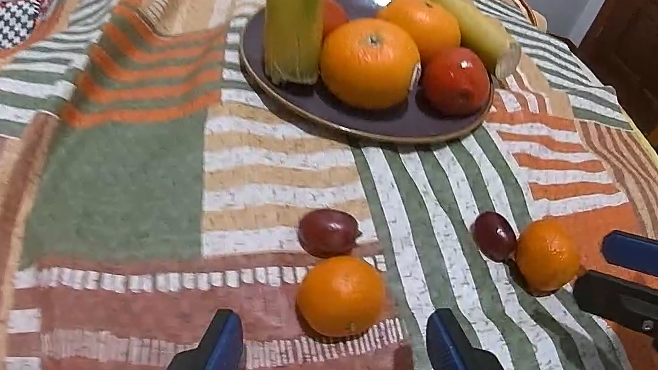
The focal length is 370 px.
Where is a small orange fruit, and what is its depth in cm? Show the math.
Position in the image: (340, 299)
Edge pixels: (300, 285), (382, 308)
Span in pixels = √((382 - 300)² + (308 - 285)²) = 85 px
Real span ≈ 3.3 cm
Distance from the camera = focal length · real span / span in pixels = 370 · 3.3 / 85 = 14.4 cm
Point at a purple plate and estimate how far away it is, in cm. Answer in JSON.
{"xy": [407, 124], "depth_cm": 23.7}
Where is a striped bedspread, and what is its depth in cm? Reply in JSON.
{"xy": [100, 187], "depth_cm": 17.3}
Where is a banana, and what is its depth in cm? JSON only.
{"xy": [485, 36], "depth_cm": 24.5}
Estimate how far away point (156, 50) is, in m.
0.251
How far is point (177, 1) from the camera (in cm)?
28.2
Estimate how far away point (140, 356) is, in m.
0.127
